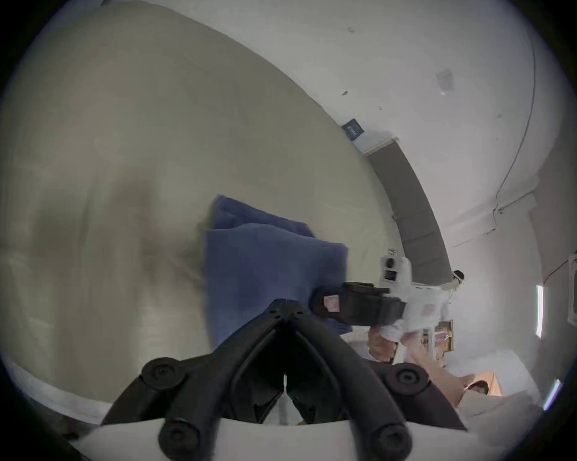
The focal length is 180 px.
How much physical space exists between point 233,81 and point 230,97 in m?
0.105

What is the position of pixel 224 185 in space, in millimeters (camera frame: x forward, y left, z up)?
(216, 84, 58)

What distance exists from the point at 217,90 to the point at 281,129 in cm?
18.2

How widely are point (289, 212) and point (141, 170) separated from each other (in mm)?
223

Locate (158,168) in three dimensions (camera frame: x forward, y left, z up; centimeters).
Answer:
(15.6, 14.5, 6.9)

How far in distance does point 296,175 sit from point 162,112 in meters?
0.274

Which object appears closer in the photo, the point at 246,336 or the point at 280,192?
the point at 246,336

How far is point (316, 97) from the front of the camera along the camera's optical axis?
90.4cm

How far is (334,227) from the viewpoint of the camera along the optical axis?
393 millimetres

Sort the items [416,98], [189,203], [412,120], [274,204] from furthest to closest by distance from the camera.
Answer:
[412,120]
[416,98]
[274,204]
[189,203]

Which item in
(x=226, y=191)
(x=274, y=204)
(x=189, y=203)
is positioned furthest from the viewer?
(x=274, y=204)

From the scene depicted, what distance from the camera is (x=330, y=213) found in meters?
0.403

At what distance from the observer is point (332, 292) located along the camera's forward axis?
0.669 feet

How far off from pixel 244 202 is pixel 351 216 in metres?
0.366

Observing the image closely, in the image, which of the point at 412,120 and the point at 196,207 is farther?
the point at 412,120

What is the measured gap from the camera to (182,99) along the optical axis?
203 millimetres

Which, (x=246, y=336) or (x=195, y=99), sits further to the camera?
(x=195, y=99)

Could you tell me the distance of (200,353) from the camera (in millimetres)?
127

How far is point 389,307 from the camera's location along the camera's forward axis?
16.6 centimetres

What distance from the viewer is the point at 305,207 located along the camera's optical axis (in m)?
0.336

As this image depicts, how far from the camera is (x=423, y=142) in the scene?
4.075ft

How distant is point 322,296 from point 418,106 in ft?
5.132

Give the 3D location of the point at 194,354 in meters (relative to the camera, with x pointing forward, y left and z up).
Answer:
(0.123, 0.086, -0.116)
